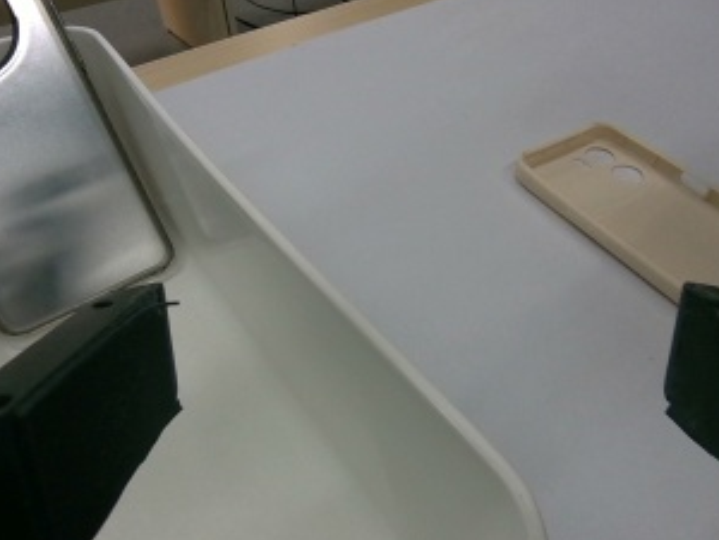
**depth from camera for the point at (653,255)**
10.3 inches.

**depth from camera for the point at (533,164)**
12.3 inches.

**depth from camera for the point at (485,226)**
11.0 inches.

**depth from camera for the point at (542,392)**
8.3 inches.

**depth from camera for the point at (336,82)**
15.4 inches.

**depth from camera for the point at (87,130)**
9.2 inches.

